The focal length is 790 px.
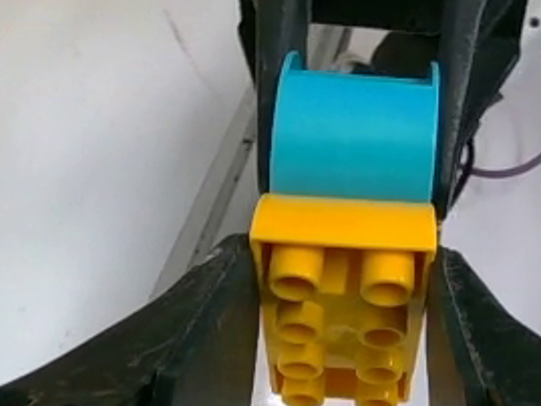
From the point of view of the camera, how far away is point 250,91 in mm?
625

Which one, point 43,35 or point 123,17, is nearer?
point 43,35

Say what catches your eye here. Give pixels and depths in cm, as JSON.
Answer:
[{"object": "yellow brick", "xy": [342, 326], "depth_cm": 15.2}]

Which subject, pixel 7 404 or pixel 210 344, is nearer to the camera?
pixel 7 404

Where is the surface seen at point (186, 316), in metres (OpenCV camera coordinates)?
(-0.011, 0.015, 0.106)

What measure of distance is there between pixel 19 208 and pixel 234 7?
0.895 ft

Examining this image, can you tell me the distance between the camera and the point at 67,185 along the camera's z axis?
510 mm

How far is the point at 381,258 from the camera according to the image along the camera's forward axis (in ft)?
0.438

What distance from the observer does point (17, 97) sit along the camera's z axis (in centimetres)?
52.7

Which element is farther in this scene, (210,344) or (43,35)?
(43,35)

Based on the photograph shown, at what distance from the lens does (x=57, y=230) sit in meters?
0.492

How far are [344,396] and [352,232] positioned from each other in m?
0.052

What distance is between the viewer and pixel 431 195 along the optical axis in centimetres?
15.5

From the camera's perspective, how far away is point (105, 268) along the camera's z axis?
49.3 cm

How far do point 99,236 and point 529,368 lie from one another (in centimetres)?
43.8

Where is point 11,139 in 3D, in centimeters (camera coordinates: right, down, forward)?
(-15.8, -4.0, 50.8)

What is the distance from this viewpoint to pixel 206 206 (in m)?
0.554

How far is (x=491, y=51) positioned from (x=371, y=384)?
3.98 inches
